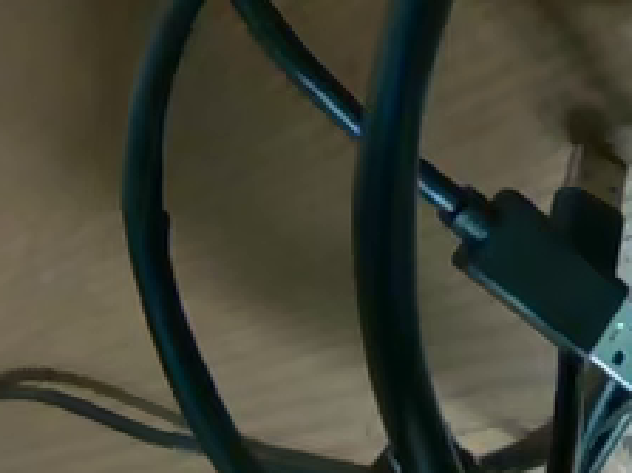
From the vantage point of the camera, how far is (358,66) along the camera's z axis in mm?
200

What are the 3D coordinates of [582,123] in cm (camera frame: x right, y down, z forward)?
(5.3, -2.3, 17.8)

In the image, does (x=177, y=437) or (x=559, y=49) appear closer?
(x=559, y=49)

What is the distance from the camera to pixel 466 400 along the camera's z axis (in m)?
0.23

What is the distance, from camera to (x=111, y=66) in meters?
0.24

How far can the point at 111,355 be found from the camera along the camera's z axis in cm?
29.1

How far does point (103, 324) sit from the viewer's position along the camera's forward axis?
286mm

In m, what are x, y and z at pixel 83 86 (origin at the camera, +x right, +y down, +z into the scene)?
(-0.056, -0.038, 0.246)

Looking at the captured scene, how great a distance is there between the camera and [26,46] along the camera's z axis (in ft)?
0.82

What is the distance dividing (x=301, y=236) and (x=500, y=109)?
66 mm

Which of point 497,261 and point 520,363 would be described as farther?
point 520,363

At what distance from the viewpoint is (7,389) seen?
327 mm

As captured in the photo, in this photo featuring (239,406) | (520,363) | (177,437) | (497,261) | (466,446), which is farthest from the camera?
(177,437)

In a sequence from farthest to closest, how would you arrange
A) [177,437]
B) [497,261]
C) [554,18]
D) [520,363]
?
1. [177,437]
2. [520,363]
3. [554,18]
4. [497,261]

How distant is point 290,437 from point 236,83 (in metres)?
0.10

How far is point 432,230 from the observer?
21.0 cm

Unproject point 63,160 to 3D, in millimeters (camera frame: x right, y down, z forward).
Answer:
(-64, -21, 263)

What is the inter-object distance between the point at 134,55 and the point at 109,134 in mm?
26

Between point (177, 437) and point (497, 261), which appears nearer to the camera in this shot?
point (497, 261)

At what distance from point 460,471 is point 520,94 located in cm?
10.9

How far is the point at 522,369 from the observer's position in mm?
214

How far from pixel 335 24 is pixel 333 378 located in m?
0.10

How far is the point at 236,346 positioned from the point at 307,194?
58mm
